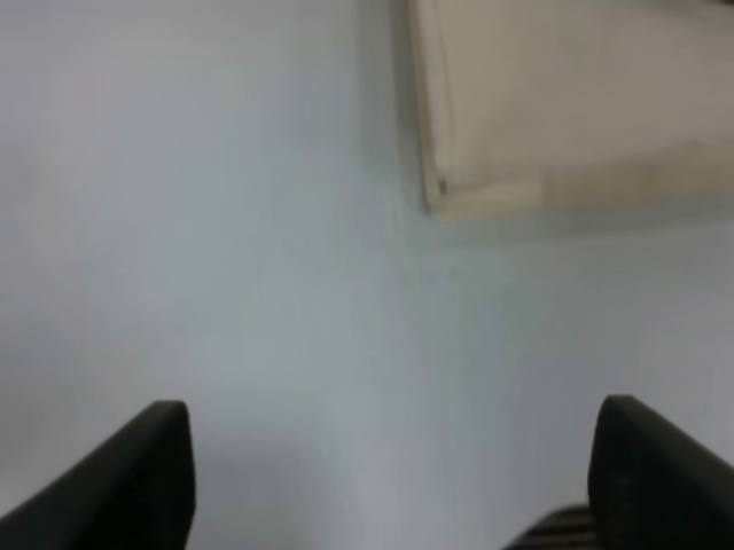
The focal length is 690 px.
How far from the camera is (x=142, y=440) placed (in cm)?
10.3

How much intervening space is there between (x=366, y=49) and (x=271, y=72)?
0.052 meters

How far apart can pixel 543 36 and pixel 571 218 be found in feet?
0.337

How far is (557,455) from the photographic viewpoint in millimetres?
354

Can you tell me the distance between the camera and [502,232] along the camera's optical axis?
365 mm

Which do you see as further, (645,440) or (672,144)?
(672,144)

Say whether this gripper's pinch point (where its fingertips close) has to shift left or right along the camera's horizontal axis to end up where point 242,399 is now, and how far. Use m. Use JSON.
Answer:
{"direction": "left", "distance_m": 0.070}

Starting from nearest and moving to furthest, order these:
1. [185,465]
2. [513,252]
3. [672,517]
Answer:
1. [672,517]
2. [185,465]
3. [513,252]

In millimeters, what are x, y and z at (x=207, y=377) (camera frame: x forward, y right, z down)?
(354, -85, 50)

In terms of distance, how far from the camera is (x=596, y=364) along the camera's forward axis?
0.359 m

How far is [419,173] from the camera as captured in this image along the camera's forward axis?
0.367 m

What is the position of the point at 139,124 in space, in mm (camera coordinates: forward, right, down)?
(367, -123, -81)

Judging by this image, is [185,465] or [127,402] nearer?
[185,465]

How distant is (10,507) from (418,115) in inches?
11.27

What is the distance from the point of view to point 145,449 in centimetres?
10.2

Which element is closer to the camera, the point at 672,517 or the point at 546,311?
the point at 672,517

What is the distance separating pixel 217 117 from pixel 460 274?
0.500 feet

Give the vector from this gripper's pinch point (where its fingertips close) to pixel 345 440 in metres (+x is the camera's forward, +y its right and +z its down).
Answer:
(0.228, -0.017, 0.051)

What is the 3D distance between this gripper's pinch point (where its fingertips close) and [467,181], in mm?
181

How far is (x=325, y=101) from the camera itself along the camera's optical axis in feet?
1.215

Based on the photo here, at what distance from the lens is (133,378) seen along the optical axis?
1.161 ft

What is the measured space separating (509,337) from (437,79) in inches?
5.45

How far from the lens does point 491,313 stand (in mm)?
360

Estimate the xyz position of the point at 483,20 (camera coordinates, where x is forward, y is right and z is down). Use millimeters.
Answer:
(301, 47, -112)

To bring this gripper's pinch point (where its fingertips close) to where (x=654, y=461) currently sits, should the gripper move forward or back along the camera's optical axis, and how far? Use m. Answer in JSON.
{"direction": "back", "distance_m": 0.024}

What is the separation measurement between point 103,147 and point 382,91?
0.149 meters

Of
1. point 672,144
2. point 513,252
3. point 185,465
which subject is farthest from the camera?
point 513,252
